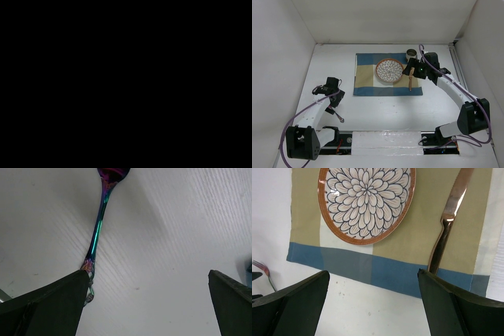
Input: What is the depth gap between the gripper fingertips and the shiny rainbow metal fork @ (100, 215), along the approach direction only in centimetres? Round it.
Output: 5
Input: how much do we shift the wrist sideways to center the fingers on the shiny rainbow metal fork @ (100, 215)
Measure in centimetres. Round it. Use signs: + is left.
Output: 4
